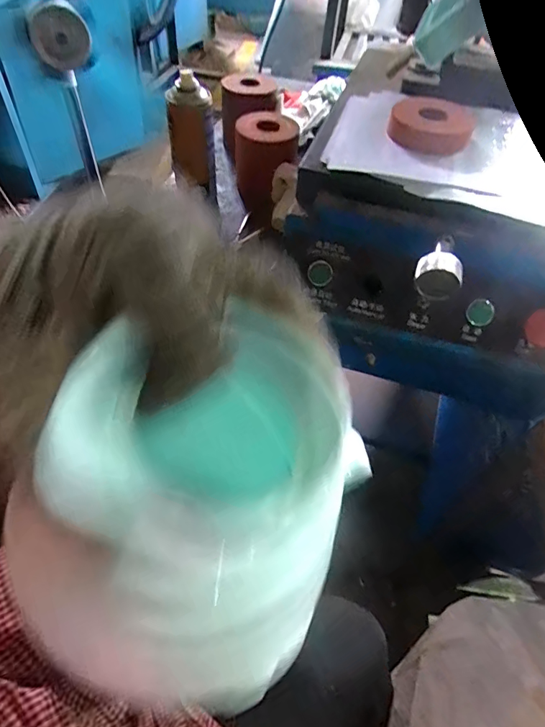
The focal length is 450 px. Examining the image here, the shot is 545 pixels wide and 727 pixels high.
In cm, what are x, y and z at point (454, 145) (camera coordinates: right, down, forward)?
(21.5, -25.8, 53.2)

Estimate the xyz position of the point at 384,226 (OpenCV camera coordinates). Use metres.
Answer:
(0.123, -0.150, 0.492)

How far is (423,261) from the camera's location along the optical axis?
454 mm

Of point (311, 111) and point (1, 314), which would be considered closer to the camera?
point (1, 314)

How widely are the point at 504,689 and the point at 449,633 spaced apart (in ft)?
0.23

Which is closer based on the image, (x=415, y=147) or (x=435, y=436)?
(x=415, y=147)

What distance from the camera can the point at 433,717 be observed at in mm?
471

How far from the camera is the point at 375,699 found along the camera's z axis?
36.8 centimetres

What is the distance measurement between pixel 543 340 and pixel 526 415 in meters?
0.10

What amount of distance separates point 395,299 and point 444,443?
1.860ft

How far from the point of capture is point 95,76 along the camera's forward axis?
1.22 meters

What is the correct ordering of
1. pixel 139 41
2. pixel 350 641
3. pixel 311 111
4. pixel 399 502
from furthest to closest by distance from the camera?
pixel 139 41, pixel 399 502, pixel 311 111, pixel 350 641

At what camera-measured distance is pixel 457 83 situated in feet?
1.95

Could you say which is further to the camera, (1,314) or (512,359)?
(512,359)

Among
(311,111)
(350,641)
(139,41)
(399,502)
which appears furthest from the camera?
(139,41)

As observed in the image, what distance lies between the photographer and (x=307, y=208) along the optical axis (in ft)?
1.72

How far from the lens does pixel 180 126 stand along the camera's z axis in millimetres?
651

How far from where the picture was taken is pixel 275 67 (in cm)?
216.8

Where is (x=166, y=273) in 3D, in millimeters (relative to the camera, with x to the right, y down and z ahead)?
(-28, -24, 119)

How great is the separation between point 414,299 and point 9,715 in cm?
52.4

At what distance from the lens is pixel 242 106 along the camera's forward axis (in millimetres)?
763

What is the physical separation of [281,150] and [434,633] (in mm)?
694

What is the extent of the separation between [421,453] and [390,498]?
0.433 feet
